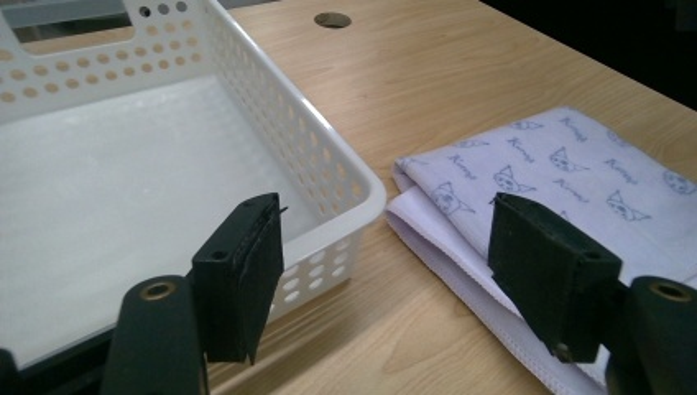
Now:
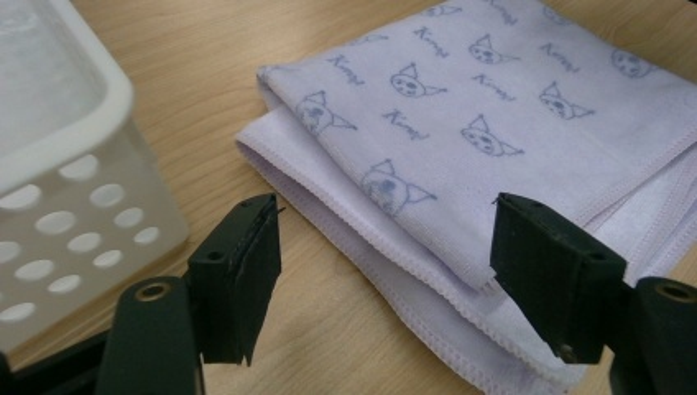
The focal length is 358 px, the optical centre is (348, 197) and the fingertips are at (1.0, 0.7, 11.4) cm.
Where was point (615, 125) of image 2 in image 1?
[668, 230]
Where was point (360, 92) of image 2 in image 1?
[475, 185]
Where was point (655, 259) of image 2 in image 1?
out of view
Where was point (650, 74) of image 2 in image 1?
[695, 193]
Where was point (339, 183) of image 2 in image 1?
[465, 249]
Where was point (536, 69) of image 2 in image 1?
[603, 179]
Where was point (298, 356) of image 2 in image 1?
[425, 374]
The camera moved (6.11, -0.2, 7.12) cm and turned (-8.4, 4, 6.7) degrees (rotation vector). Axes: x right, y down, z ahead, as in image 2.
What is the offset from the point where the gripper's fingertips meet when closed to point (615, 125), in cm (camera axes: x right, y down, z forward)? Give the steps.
In image 1: (668, 230)
Lens distortion: small
Corrected for the turn = (668, 230) rotated by (8.4, -4, -6.7) degrees = (626, 143)
Disparity in y = 143 - 125 = 18 px
Pixels from centre = 143 - 197 = -54 px
Depth = (focal length * move down - pixels from centre * move ahead) / disparity = (358 * (-0.2) - (-54) * 7.12) / 18 = (-71.6 - (-384.48)) / 18 = 312.88 / 18 = 17.4 cm
Right of the camera = (x - centre x) * depth / focal length = (615 - 348) * 17.4 / 358 = 13.0 cm
Down from the camera = (y - centre y) * depth / focal length = (125 - 197) * 17.4 / 358 = -3.5 cm
From the fingertips = (right, down, depth) - fingertips = (13.0, -3.5, 17.4) - (1.0, 0.7, 11.4) = (12.0, -4.2, 6.0) cm
If I closed now, would that point be between the fingertips? no
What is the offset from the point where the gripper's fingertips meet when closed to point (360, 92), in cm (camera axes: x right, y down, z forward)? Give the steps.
In image 1: (475, 185)
Lens distortion: small
Corrected for the turn = (475, 185) rotated by (8.4, -4, -6.7) degrees = (444, 119)
Disparity in x = 444 - 360 = 84 px
Pixels from centre = 444 - 348 = 96 px
Depth = (focal length * move right - pixels from centre * move ahead) / disparity = (358 * 6.11 - 96 * 7.12) / 84 = (2187.38 - 683.52) / 84 = 1503.86 / 84 = 17.9 cm
Right of the camera = (x - centre x) * depth / focal length = (360 - 348) * 17.9 / 358 = 0.6 cm
Down from the camera = (y - centre y) * depth / focal length = (92 - 197) * 17.9 / 358 = -5.2 cm
From the fingertips = (right, down, depth) - fingertips = (0.6, -5.2, 17.9) - (1.0, 0.7, 11.4) = (-0.4, -5.9, 6.5) cm
If I closed now, would that point be between the fingertips? no
